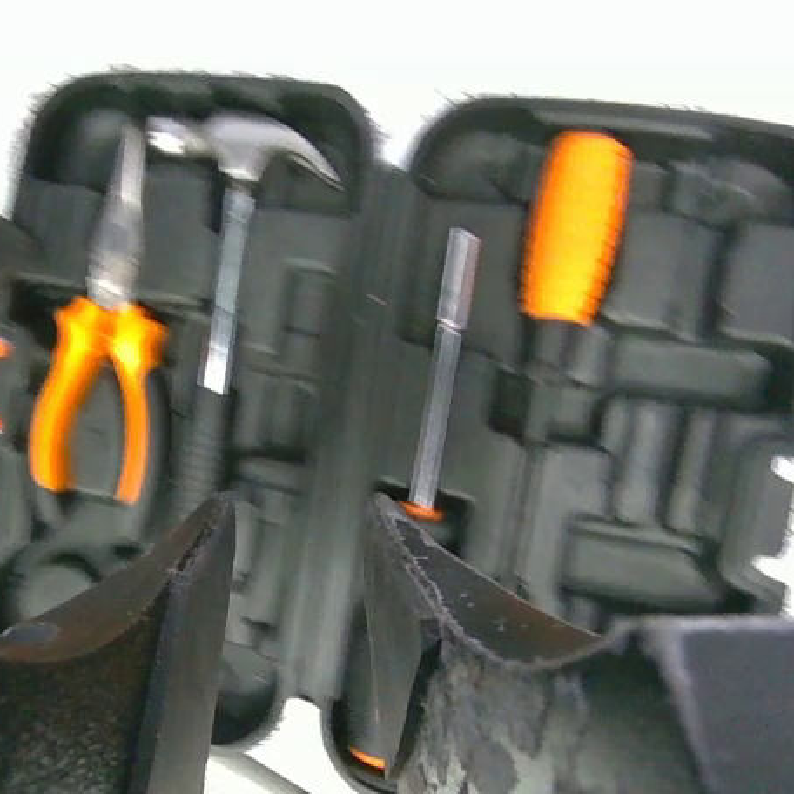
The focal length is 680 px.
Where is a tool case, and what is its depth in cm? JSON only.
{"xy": [695, 387], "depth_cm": 23.0}
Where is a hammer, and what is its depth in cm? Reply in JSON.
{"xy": [242, 140], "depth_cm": 24.6}
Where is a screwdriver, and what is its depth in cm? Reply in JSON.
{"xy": [462, 251], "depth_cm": 24.6}
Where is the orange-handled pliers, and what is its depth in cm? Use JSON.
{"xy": [103, 329], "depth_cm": 26.9}
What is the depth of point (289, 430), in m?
0.255
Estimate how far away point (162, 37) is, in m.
0.287
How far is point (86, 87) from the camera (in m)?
0.271
